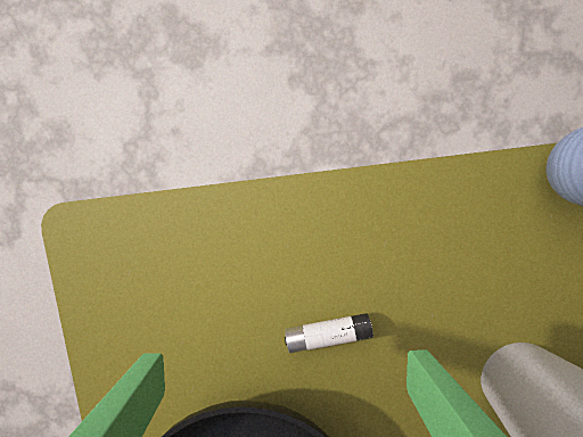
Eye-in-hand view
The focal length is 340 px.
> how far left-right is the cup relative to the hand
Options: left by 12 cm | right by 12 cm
right by 12 cm
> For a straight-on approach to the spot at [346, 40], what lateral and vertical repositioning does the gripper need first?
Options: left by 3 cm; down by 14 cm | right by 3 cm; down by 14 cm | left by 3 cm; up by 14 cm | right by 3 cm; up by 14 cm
right by 3 cm; up by 14 cm
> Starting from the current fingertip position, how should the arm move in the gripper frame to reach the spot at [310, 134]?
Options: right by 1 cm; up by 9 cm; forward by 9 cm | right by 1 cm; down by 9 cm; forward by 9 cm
right by 1 cm; up by 9 cm; forward by 9 cm
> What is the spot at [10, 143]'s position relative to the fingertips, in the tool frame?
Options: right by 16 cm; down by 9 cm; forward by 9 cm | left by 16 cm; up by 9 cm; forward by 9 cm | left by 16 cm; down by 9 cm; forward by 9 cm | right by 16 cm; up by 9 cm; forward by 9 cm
left by 16 cm; up by 9 cm; forward by 9 cm
